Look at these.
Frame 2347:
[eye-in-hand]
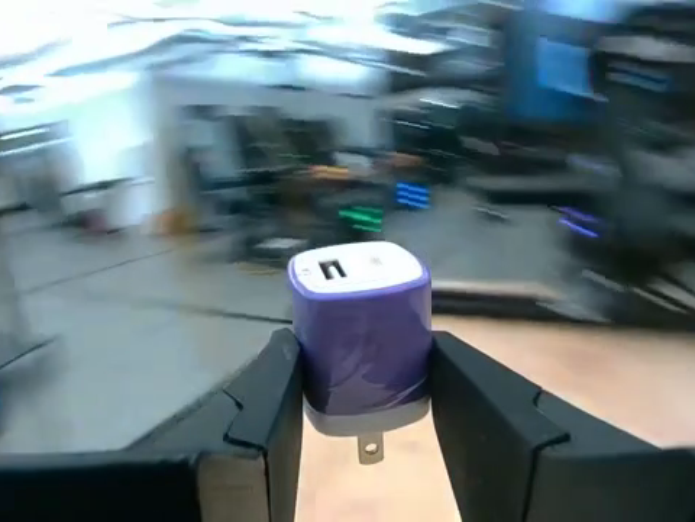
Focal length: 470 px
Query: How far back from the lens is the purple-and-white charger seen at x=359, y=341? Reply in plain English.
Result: 0.09 m.
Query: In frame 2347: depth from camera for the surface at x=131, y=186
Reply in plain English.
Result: Roughly 4.36 m from the viewpoint.
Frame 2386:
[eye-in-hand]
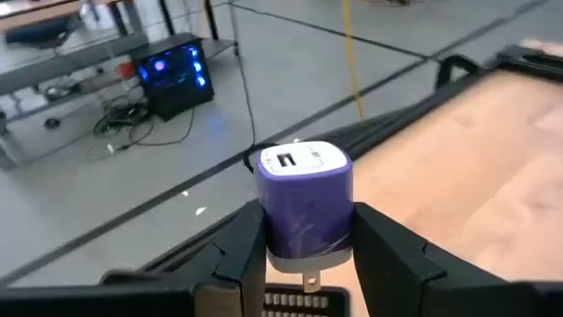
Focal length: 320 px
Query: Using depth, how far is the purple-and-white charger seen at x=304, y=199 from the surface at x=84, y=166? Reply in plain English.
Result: Approximately 2.28 m.
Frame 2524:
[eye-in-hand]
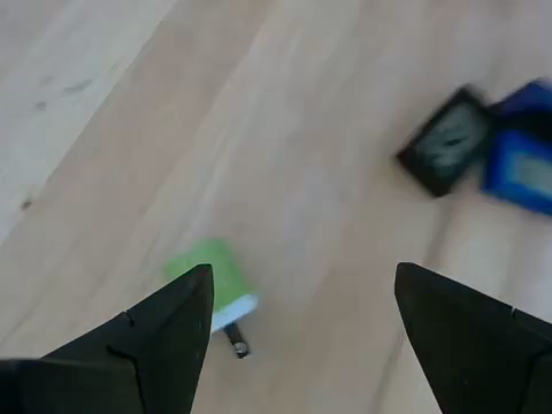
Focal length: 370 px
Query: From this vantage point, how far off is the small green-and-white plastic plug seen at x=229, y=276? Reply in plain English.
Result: About 0.15 m.
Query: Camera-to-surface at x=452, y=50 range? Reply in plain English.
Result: About 0.24 m.
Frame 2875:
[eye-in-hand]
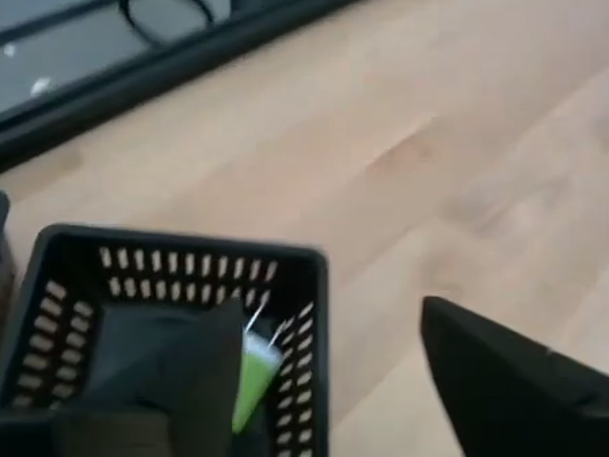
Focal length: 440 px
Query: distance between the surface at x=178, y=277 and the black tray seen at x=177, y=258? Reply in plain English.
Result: About 0.01 m, straight-line.
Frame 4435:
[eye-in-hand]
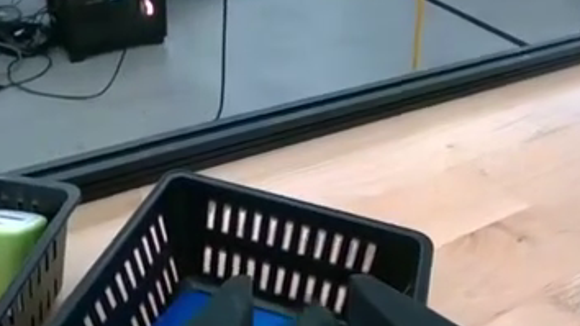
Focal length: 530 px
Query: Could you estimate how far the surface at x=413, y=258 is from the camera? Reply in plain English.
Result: Close to 0.20 m.
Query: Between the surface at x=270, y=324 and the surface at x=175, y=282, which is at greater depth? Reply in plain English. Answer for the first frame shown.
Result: The more distant is the surface at x=175, y=282.
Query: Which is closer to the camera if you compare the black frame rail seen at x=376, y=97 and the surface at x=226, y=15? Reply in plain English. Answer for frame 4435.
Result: Closer: the black frame rail seen at x=376, y=97
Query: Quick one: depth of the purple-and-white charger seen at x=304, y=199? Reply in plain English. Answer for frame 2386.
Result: About 0.09 m from the camera.
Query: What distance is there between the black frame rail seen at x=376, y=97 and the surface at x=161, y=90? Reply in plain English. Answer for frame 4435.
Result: Looks like 1.78 m.
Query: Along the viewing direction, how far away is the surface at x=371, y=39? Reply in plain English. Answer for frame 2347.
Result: Estimated at 3.59 m.
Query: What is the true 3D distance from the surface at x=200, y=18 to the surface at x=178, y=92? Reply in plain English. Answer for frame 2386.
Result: About 1.52 m apart.
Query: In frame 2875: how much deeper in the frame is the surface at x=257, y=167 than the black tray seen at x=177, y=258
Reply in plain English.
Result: About 0.07 m.
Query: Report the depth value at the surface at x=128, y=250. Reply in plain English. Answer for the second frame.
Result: 1.44 m or so.
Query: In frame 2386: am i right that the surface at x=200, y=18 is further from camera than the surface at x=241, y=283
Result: Yes.
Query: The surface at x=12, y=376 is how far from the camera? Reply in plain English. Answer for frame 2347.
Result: 2.59 m, roughly.
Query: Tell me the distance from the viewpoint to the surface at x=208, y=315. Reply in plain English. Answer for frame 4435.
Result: Estimated at 0.08 m.
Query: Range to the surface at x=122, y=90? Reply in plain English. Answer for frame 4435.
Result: 2.02 m from the camera.
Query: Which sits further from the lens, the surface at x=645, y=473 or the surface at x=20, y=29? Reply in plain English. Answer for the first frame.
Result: the surface at x=20, y=29
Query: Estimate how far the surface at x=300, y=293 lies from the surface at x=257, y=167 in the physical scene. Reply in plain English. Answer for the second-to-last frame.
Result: My estimate is 0.10 m.
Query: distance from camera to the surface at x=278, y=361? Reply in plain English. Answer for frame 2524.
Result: 0.17 m or so.
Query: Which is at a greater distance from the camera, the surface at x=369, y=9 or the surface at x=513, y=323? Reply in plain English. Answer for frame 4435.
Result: It would be the surface at x=369, y=9.
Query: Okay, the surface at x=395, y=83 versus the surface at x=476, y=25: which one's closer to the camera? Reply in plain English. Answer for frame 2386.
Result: The surface at x=395, y=83 is closest.
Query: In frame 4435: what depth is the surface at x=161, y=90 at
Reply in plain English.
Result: It's 2.05 m away.
